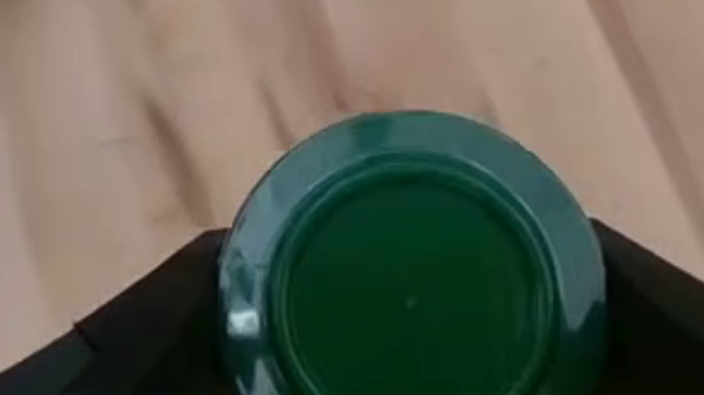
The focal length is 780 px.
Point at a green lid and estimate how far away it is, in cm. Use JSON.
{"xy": [415, 274], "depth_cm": 8.5}
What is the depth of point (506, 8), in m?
0.276
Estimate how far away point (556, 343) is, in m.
0.083
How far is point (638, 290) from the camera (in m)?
0.083
